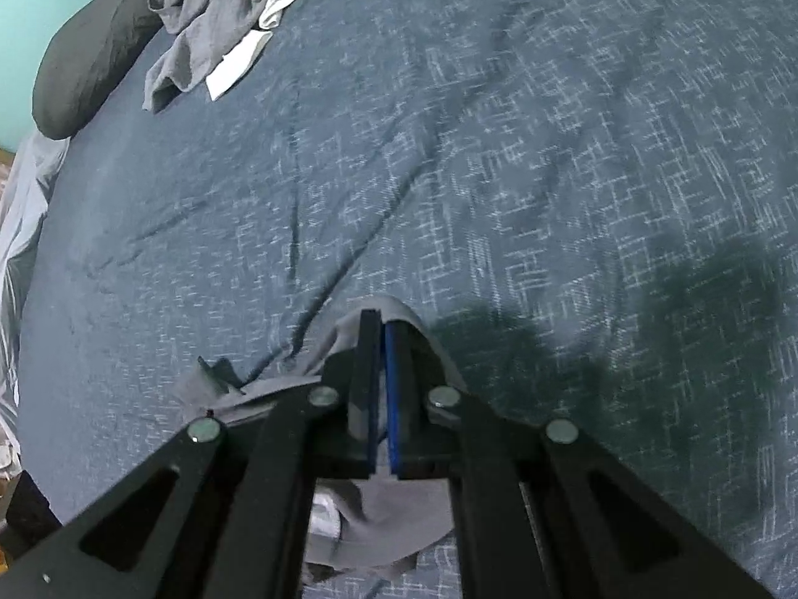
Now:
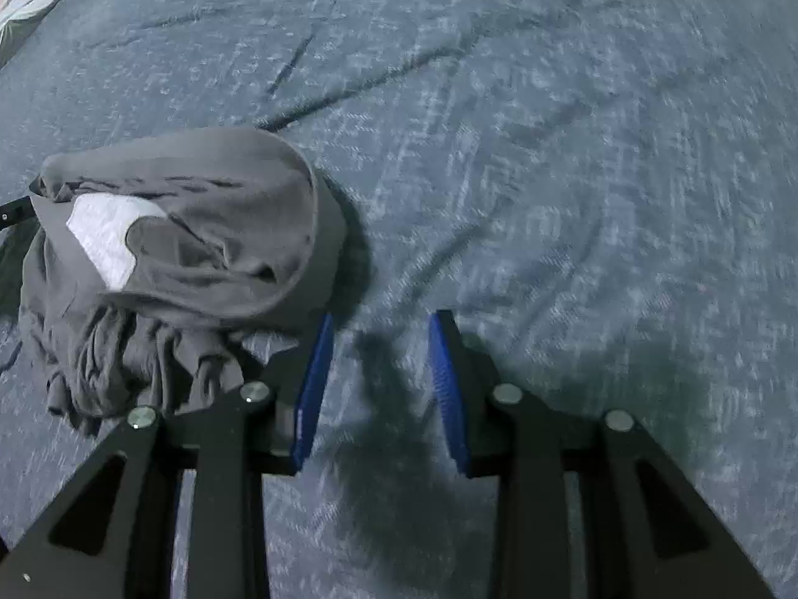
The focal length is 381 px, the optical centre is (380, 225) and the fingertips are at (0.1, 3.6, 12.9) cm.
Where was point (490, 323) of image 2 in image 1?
[567, 395]
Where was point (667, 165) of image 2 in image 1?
[657, 172]
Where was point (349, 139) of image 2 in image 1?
[382, 297]
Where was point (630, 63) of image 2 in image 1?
[581, 81]
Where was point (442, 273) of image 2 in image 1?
[512, 378]
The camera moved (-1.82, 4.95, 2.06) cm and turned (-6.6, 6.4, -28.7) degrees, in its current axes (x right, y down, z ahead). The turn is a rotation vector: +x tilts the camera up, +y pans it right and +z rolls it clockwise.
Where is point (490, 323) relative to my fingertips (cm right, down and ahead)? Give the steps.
In image 1: (567, 395)
Lens distortion: too large to triangulate
Depth: about 13.4 cm
Right of the camera: about 4.1 cm
Down from the camera: about 3.6 cm
From the fingertips = (right, down, depth) - fingertips = (4.1, 3.6, 13.4) - (0.1, 3.6, 12.9) = (4.0, 0.0, 0.5) cm
Between the fingers? maybe
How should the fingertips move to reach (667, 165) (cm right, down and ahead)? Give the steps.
In image 1: (657, 172)
Lens distortion: too large to triangulate
Depth: about 14.2 cm
Right of the camera: about 13.7 cm
Down from the camera: about -2.8 cm
From the fingertips = (right, down, depth) - fingertips = (13.7, -2.8, 14.2) - (0.1, 3.6, 12.9) = (13.6, -6.4, 1.3) cm
Between the fingers? no
